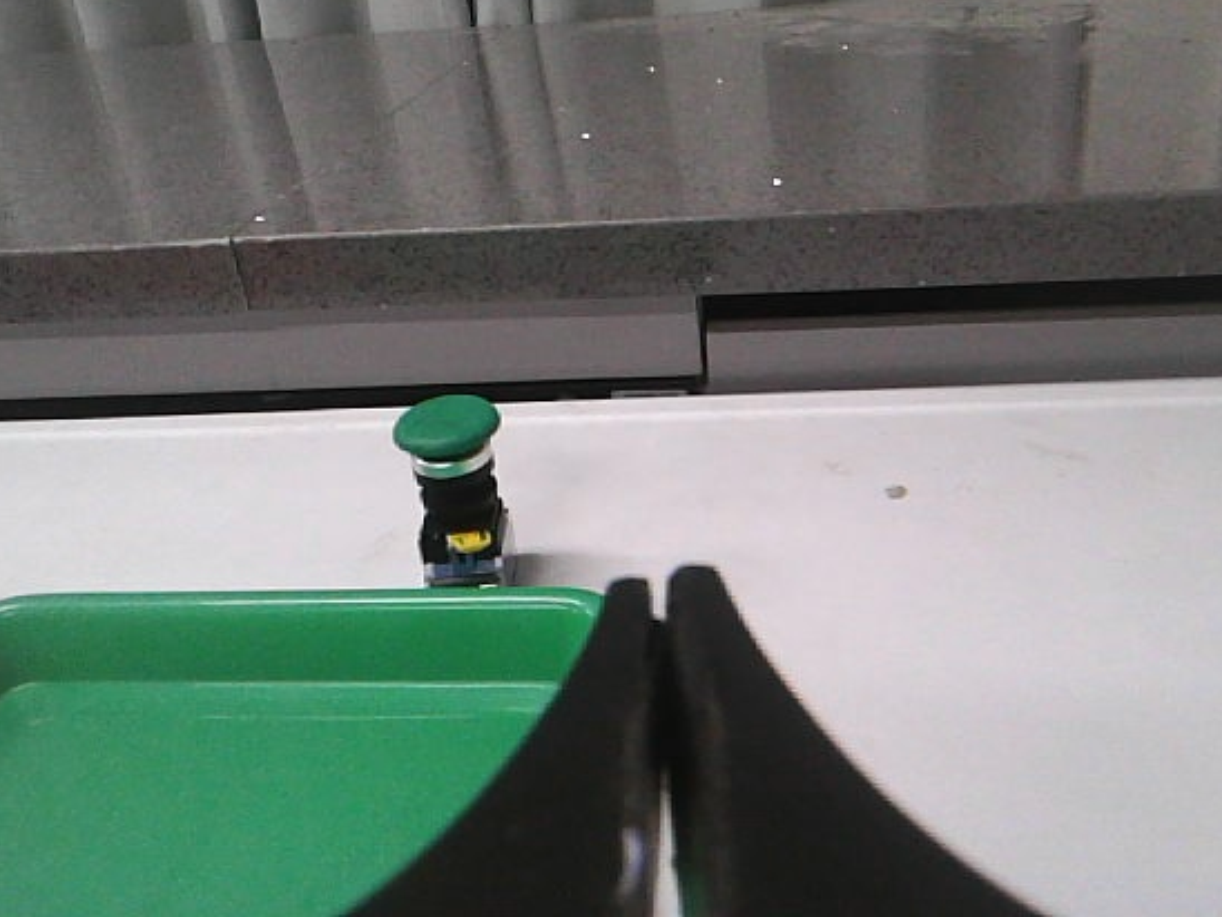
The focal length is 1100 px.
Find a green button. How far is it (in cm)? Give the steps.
Location: (444, 427)
Edges: (395, 428), (496, 428)
Size in the image = 496 - 395 = 101 px
Real size ≈ 3.6 cm
Depth = focal length × real size / size in the image = 1100 × 3.6 / 101 = 39.2 cm
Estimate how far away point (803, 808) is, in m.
0.07
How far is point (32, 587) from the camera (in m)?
0.46
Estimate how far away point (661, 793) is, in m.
0.08
